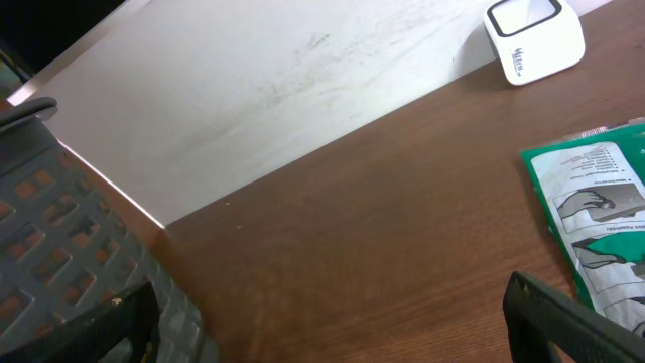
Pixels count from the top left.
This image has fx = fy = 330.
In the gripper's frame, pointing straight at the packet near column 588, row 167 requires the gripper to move down.
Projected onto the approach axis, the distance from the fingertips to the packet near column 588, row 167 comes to 0.173 m.
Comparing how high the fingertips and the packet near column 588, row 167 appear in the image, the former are lower.
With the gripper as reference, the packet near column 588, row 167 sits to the right.
